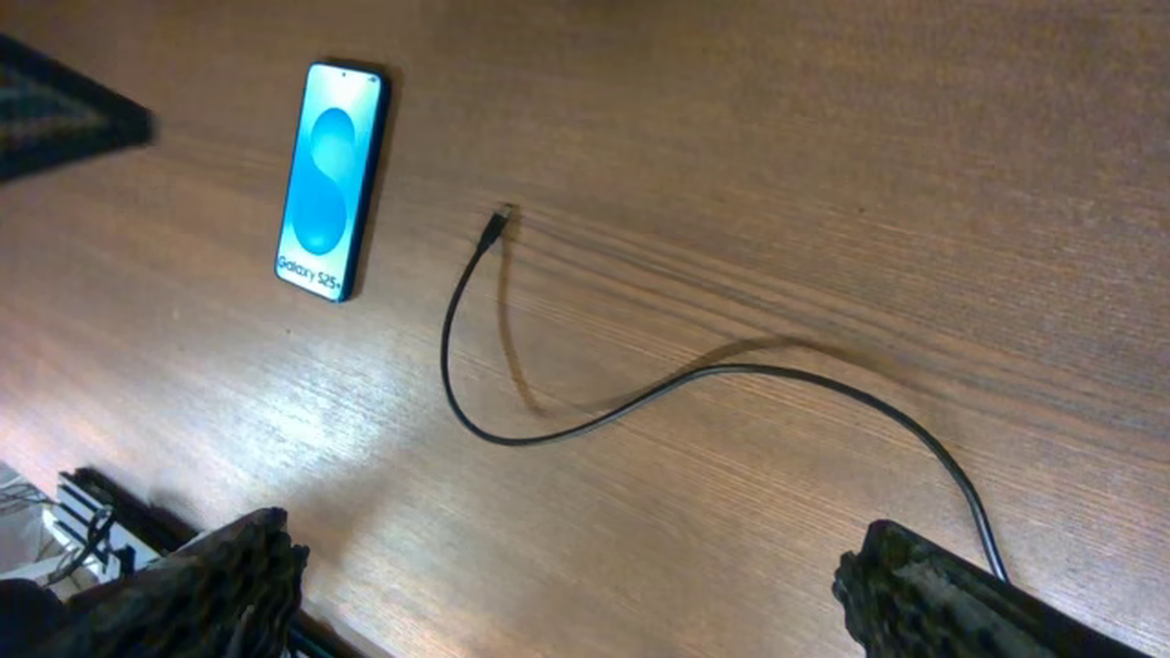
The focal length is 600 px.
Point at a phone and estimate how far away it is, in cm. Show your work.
Position in the image: (348, 90)
Opposite edges: (311, 291), (352, 66)
Size in the image = sqrt((352 - 311)^2 + (291 - 66)^2) = 229 px
True size ≈ 16.0 cm
Distance from the camera = focal length * true size / size in the image = 600 * 16.0 / 229 = 41.9 cm
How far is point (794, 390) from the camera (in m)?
0.300
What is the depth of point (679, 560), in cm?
33.1
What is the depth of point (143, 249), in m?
0.531
